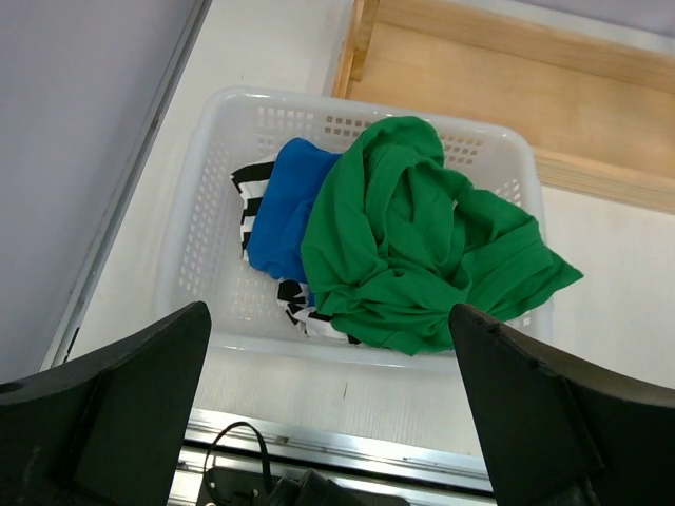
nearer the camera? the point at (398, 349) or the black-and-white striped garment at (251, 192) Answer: The point at (398, 349)
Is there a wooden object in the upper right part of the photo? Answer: Yes, there is a wooden object in the upper right part of the photo.
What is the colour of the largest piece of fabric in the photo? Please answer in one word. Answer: Green
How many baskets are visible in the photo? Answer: There is one basket visible.
